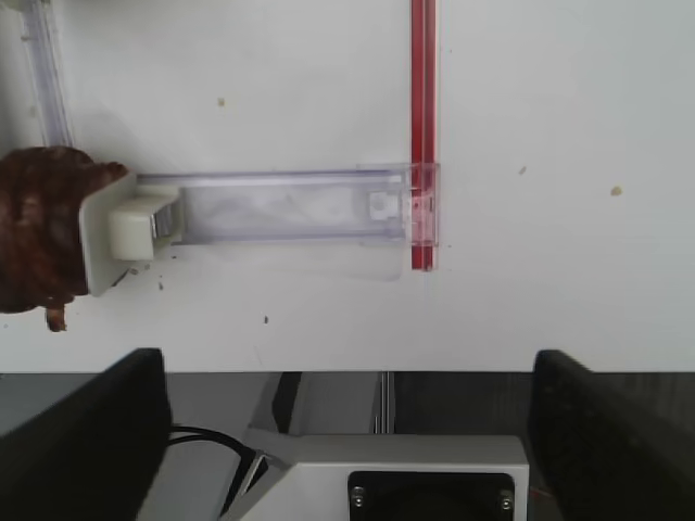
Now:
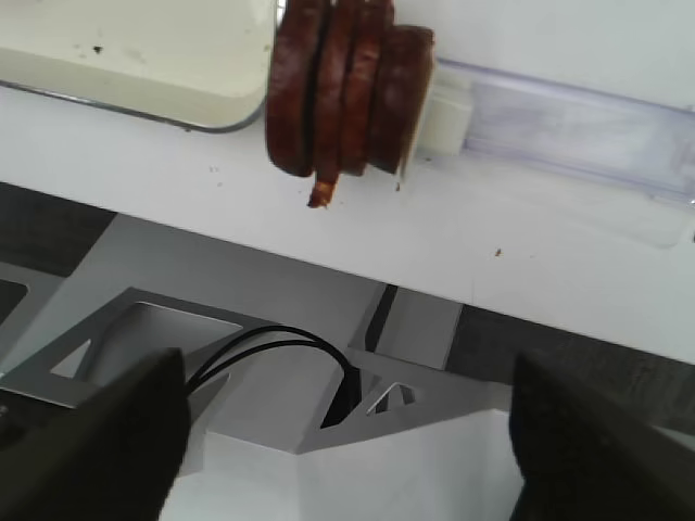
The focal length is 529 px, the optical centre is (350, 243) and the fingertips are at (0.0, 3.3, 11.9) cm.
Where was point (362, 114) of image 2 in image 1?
[38, 251]
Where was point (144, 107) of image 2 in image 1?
out of view
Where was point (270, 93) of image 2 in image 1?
out of view
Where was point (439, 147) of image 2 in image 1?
[133, 255]
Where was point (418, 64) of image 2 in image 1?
[72, 199]
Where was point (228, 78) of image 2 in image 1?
out of view
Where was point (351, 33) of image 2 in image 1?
[12, 190]
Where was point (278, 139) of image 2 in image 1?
out of view
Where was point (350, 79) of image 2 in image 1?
[18, 226]
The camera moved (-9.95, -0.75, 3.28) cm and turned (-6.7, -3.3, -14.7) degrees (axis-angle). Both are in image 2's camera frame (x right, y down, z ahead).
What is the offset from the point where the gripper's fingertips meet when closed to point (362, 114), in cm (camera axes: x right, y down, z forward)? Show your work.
Match in image 1: (38, 251)
Lens distortion: small
Without the rotation = (38, 251) rotated by (6.7, 3.3, 14.7) degrees = (89, 116)
Shift in x = 89 - 362 = -273 px
Pixels from centre = 89 - 350 = -261 px
Depth = (focal length * move right - pixels from centre * move ahead) / shift = (529 * (-9.95) - (-261) * 3.28) / (-273) = (-5263.55 - (-856.08)) / (-273) = -4407.47 / (-273) = 16.1 cm
Right of the camera = (x - centre x) * depth / focal length = (362 - 350) * 16.1 / 529 = 0.4 cm
Down from the camera = (y - centre y) * depth / focal length = (114 - 243) * 16.1 / 529 = -3.9 cm
From the fingertips = (right, down, depth) - fingertips = (0.4, -3.9, 16.1) - (0.0, 3.3, 11.9) = (0.4, -7.2, 4.2) cm
Is that point where the fingertips would close? no
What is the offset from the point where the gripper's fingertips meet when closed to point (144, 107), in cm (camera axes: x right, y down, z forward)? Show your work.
Match in image 1: out of view, so can't triangulate
Depth ≈ 22.1 cm
Right of the camera = (x - centre x) * depth / focal length = (144 - 350) * 22.1 / 529 = -8.6 cm
Down from the camera = (y - centre y) * depth / focal length = (107 - 243) * 22.1 / 529 = -5.7 cm
From the fingertips = (right, down, depth) - fingertips = (-8.6, -5.7, 22.1) - (0.0, 3.3, 11.9) = (-8.6, -9.0, 10.2) cm
Is that point where the fingertips would close? no
